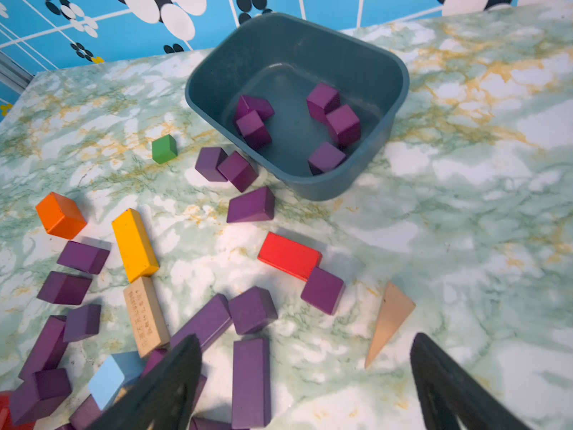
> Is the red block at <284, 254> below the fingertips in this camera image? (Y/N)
N.
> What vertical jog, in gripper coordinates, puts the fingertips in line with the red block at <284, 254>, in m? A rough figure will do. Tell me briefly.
Go 0.06m down.
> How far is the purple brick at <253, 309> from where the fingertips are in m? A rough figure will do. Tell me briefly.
About 0.13m straight-line.
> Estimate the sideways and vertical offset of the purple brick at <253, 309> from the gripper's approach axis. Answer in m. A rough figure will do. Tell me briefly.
Go 0.04m to the left and 0.08m down.
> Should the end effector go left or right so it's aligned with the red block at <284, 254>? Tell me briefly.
Left.
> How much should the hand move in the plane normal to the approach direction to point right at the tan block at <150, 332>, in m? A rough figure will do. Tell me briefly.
Go 0.15m to the left and 0.12m down.
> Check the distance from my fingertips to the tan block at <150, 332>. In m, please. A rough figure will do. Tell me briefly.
Estimated at 0.22m.
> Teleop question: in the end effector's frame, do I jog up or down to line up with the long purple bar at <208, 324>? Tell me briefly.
Shift down.
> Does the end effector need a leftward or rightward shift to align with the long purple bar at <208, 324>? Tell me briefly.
Easy: left.
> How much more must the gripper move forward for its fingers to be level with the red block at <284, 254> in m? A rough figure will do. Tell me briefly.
0.13m more.
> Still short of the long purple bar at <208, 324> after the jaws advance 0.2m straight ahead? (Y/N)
N
